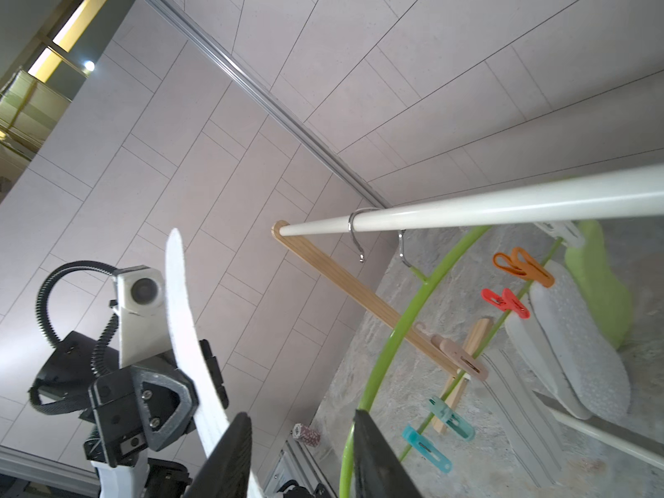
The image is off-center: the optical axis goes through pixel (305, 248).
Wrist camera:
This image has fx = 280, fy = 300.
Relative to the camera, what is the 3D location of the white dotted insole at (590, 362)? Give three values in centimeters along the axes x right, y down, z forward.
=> (32.2, 10.0, 30.5)
